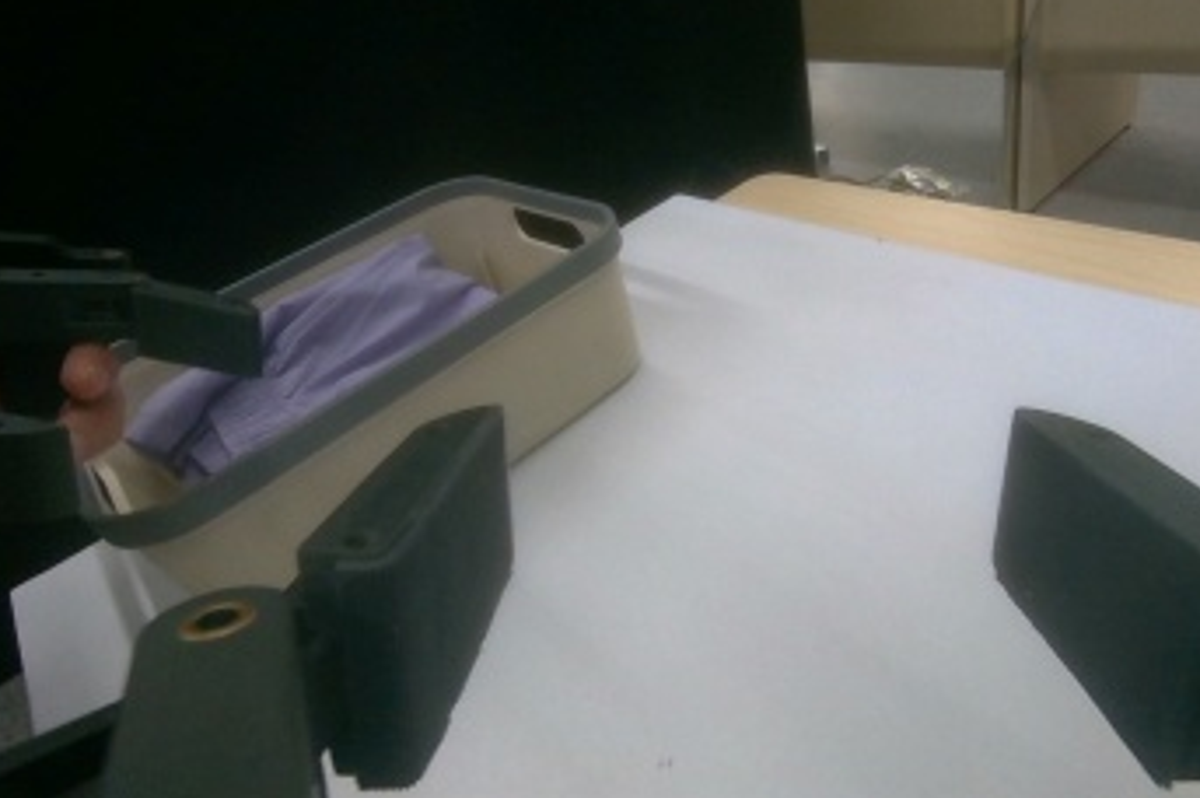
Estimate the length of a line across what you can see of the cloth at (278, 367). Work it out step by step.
True size ≈ 19.3 cm
Opposite edges: (143, 451), (441, 268)
Apparent size = √((441 - 143)² + (451 - 268)²) = 350 px
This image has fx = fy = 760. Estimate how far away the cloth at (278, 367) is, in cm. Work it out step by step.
Distance from the camera = focal length × true size / apparent size = 760 × 19.3 / 350 = 41.9 cm
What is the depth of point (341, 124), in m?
1.00
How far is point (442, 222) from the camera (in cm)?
50.9
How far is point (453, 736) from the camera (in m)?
0.28
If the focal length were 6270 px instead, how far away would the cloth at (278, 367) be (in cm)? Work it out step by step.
Distance from the camera = focal length × true size / apparent size = 6270 × 19.3 / 350 = 345.7 cm
